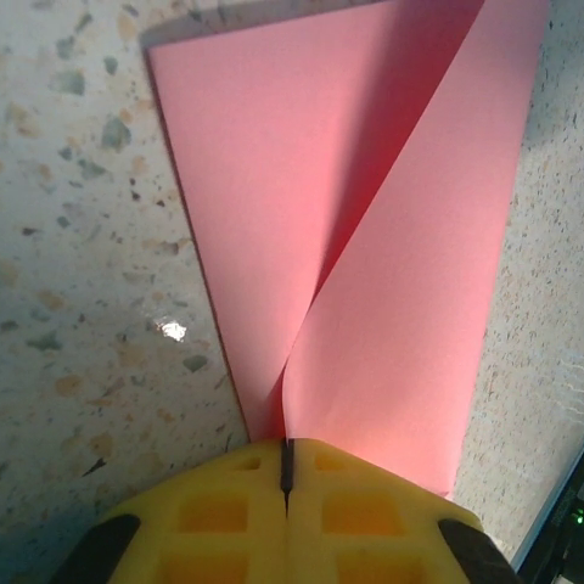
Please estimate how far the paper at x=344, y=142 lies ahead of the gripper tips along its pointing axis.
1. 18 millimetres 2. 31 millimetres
1.
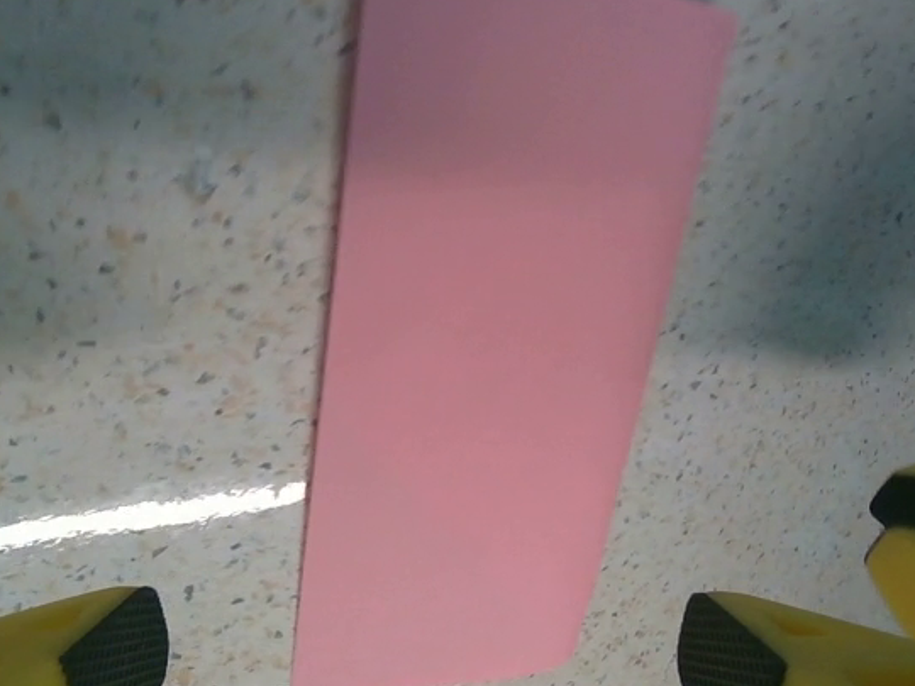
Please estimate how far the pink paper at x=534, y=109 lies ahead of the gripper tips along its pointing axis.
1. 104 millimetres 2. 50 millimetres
1.
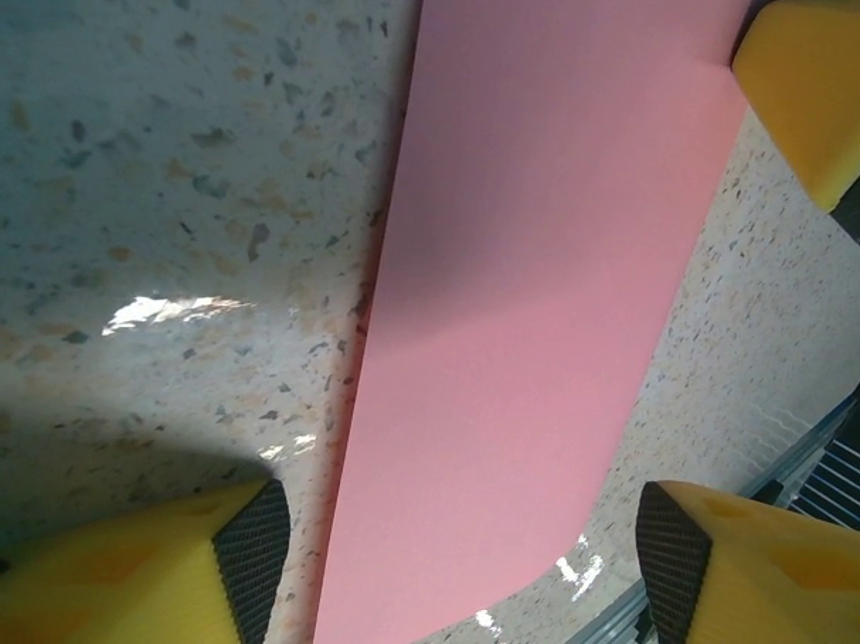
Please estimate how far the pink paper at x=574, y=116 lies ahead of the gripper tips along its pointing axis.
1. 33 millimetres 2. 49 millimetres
1.
